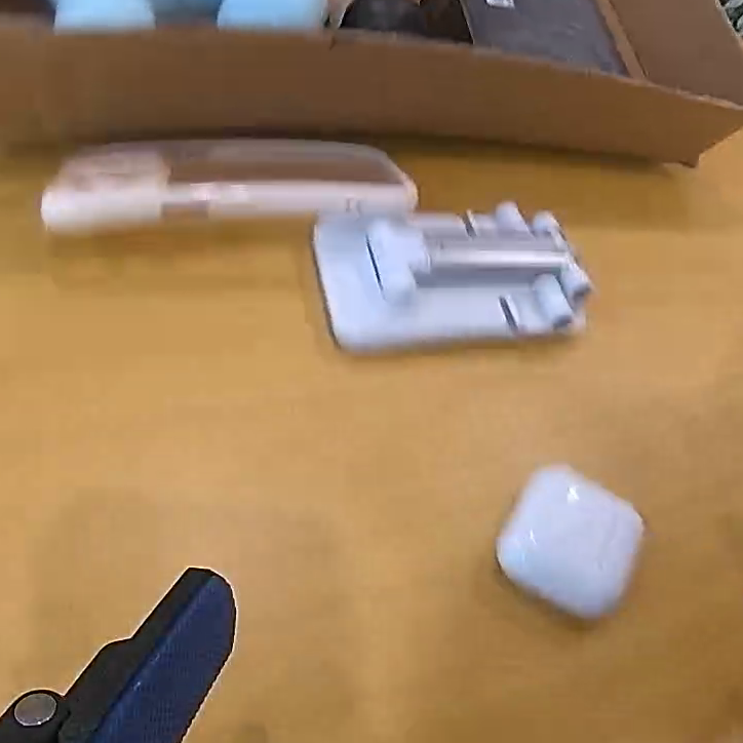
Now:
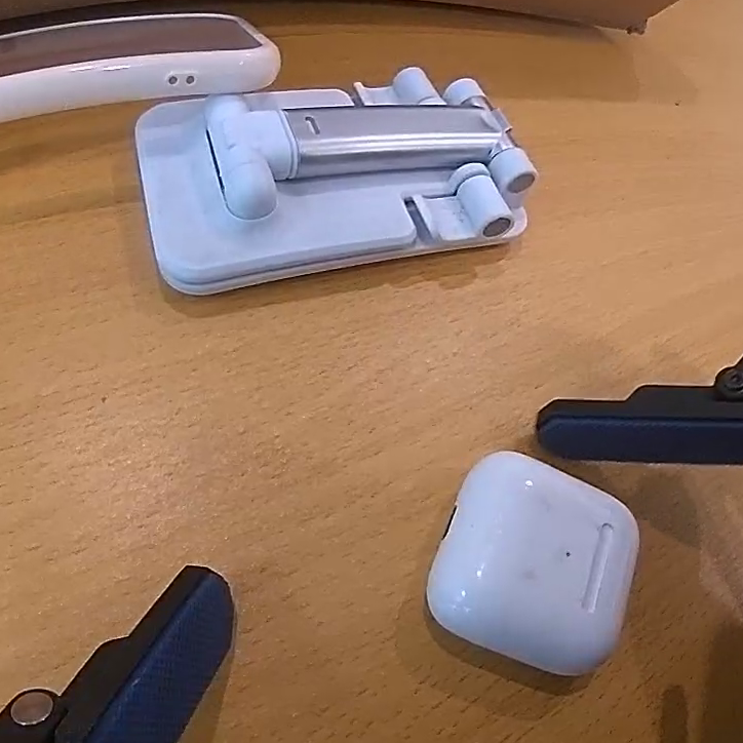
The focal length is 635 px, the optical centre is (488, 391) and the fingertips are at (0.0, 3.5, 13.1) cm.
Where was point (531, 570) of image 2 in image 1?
[564, 539]
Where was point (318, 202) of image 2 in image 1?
[442, 297]
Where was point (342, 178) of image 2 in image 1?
[458, 281]
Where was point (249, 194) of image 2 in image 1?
[398, 289]
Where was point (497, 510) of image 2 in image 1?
[544, 499]
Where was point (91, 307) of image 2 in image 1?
[282, 354]
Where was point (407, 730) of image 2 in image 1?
[474, 642]
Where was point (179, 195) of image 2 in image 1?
[347, 282]
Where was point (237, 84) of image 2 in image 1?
[387, 209]
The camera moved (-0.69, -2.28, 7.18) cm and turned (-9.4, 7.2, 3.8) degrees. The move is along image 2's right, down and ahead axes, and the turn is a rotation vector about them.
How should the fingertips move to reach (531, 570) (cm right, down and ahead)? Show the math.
Match in image 1: (564, 539)
Lens distortion: small
Corrected for the turn = (564, 539) rotated by (9.4, -7.2, -3.8) degrees = (489, 429)
Disparity in y = 429 − 570 = -141 px
Pixels from centre = 429 − 391 = 38 px
Depth = (focal length × move down − pixels from centre × move ahead) / disparity = (635 × (-2.28) − 38 × 7.18) / (-141) = (-1447.8 − 272.84) / (-141) = -1720.64 / (-141) = 12.2 cm
Right of the camera = (x − centre x) × depth / focal length = (531 − 488) × 12.2 / 635 = 0.8 cm
Down from the camera = (y − centre y) × depth / focal length = (570 − 391) × 12.2 / 635 = 3.4 cm
Offset = (right, down, depth) − fingertips = (0.8, 3.4, 12.2) − (0.0, 3.5, 13.1) = (0.8, -0.1, -0.9) cm
If I closed now, would that point be between the fingertips? yes
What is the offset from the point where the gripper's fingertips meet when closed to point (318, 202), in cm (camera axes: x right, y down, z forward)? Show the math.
Match in image 1: (442, 297)
Lens distortion: too large to triangulate
Depth by eye ≈ 15.0 cm
Right of the camera ≈ -4.2 cm
Down from the camera ≈ -4.7 cm
Offset = (right, down, depth) − fingertips = (-4.2, -4.7, 15.0) − (0.0, 3.5, 13.1) = (-4.2, -8.2, 1.9) cm
If I closed now, would that point be between the fingertips? no
